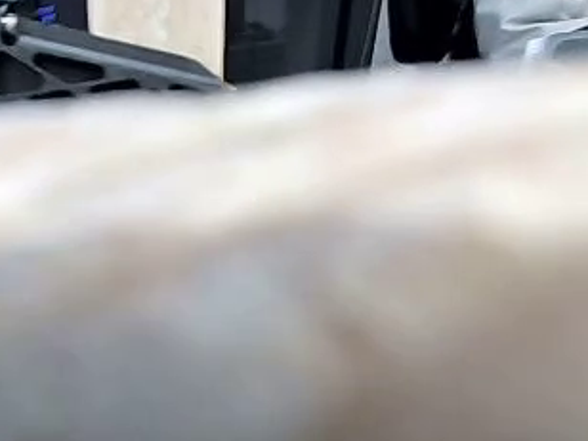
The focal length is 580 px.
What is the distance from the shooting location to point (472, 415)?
0.201 feet

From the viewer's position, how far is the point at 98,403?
6.6cm

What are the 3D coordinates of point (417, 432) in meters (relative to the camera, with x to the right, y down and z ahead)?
(0.012, 0.020, 0.056)

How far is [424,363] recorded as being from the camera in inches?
2.71

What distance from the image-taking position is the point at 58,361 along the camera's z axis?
7.0 centimetres

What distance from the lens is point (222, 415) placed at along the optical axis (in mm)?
67

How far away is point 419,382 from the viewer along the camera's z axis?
6.4 centimetres

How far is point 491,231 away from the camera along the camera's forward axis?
9.1cm

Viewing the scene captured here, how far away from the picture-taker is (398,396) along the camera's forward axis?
2.50 inches

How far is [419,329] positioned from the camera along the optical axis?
7.7 cm
